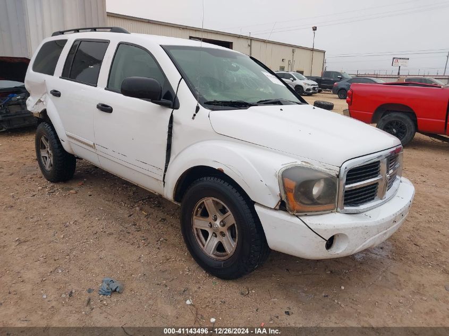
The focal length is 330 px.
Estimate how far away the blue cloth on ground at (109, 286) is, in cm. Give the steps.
Opposite edges: (98, 288), (123, 288)
Physical size ~ 18.8 cm
Apparent size = 123 - 98 = 25 px
Depth = focal length * physical size / apparent size = 330 * 18.8 / 25 = 248.2 cm
